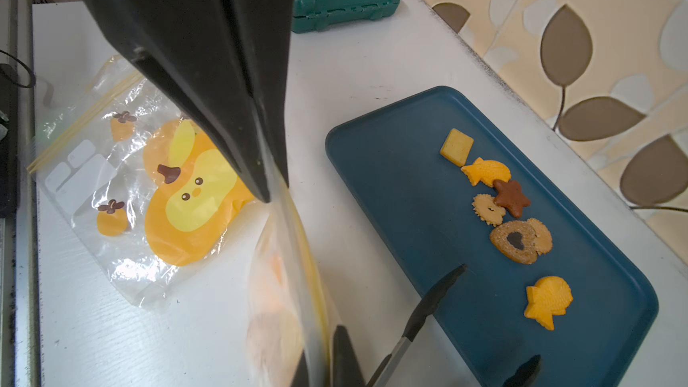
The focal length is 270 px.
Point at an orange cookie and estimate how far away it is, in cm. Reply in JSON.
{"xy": [550, 296], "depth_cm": 29.5}
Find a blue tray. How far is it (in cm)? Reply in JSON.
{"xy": [414, 193], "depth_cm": 34.4}
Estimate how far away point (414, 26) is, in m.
0.558
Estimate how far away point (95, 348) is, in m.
0.222
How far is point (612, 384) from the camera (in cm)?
27.3
